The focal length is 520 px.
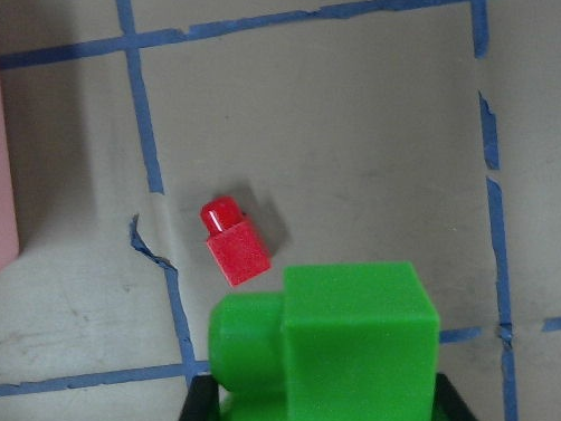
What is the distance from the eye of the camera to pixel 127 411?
0.401 meters

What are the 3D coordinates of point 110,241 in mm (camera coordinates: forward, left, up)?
(379, 125, -23)

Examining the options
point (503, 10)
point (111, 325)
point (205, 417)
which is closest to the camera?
point (205, 417)

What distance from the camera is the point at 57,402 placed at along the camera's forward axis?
0.401m

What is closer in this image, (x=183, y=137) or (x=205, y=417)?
(x=205, y=417)

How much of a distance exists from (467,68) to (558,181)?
0.104 metres

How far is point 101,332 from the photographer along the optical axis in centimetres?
39.1

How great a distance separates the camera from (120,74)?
0.358m

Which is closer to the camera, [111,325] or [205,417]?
[205,417]

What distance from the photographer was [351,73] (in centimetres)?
35.6

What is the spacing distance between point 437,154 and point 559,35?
114 mm

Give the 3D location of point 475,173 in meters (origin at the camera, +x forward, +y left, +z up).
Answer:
(0.366, -0.139, 0.026)

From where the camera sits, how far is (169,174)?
14.55 inches

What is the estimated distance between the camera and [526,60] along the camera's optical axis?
1.156 ft

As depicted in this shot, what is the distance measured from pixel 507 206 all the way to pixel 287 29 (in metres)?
0.200

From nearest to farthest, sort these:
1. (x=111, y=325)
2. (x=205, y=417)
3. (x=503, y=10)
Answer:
(x=205, y=417) → (x=503, y=10) → (x=111, y=325)

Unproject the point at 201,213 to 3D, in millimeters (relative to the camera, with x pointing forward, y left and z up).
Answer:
(353, 54, -2)

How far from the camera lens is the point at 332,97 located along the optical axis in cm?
35.9

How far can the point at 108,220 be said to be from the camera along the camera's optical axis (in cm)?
37.6

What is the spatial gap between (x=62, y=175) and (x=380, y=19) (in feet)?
0.814

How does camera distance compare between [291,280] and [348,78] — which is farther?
[348,78]

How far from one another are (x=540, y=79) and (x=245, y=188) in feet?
0.716

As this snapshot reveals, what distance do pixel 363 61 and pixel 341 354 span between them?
269 millimetres
